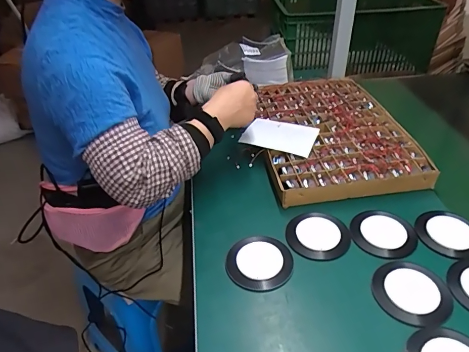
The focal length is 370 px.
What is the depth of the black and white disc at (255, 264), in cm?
55.6
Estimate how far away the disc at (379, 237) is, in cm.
58.8
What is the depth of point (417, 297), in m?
0.498
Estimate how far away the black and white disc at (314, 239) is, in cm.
59.0
